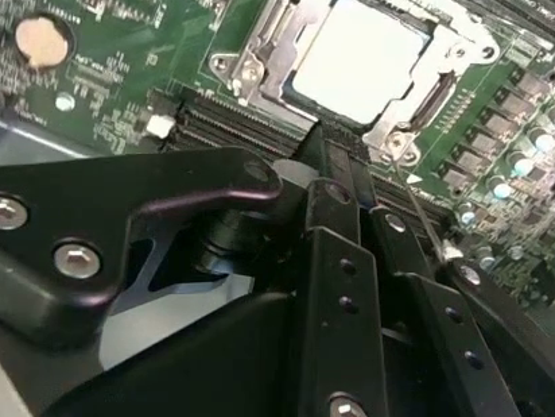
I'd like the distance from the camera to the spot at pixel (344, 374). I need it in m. approximately 0.072 meters
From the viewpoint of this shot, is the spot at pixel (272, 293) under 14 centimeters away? yep
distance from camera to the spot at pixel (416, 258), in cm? approximately 11.8 centimeters
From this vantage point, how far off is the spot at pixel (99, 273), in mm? approximately 73 millimeters
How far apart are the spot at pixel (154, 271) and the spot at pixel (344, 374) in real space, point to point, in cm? approximately 4.6 centimeters
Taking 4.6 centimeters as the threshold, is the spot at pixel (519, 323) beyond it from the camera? yep
